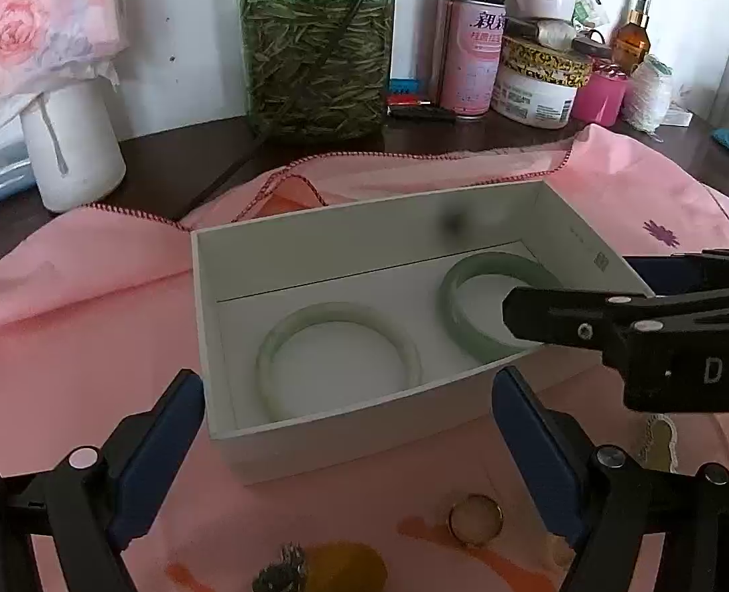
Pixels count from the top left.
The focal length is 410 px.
**Camera distance of point (541, 12)?**
0.306 meters

**Camera distance of point (149, 48)?**
0.271 meters

**Camera distance of point (648, 130)?**
0.414 meters

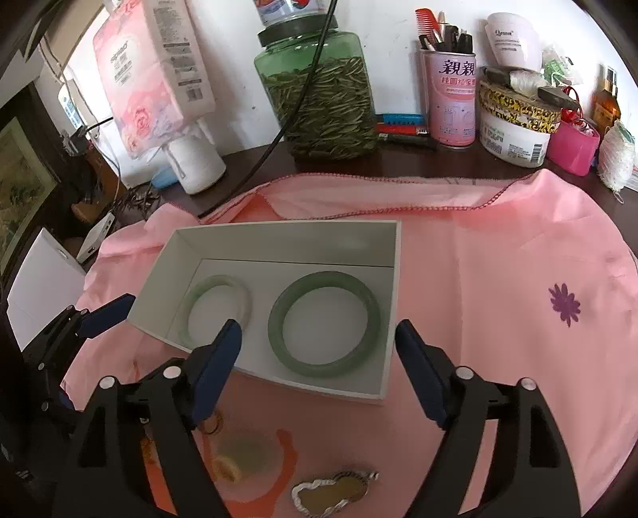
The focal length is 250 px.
**Camera distance of point (349, 66)?**
0.180 meters

**Camera distance of point (189, 243)?**
0.202 meters

**Camera distance of point (340, 76)?**
0.187 meters

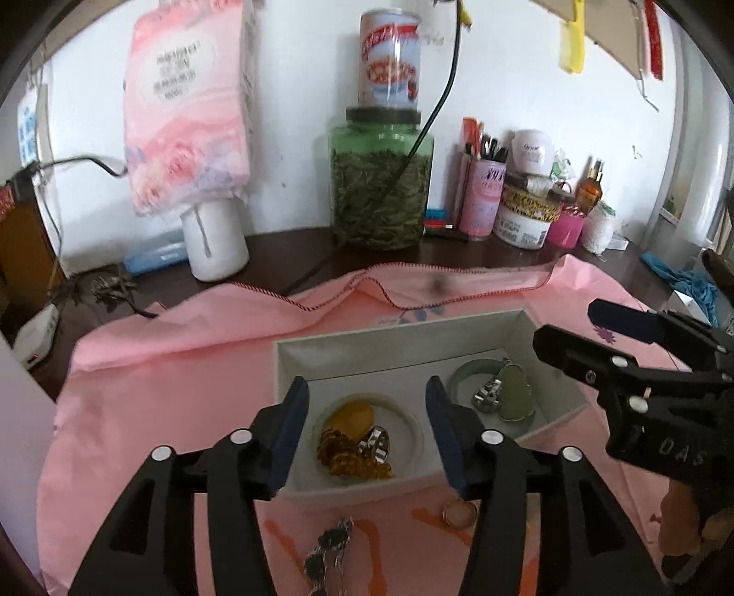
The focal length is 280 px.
**Camera distance of point (216, 300)?**
0.208 meters

**Camera distance of point (218, 290)?**
0.212 meters

**Camera distance of point (374, 477)?**
0.129 meters

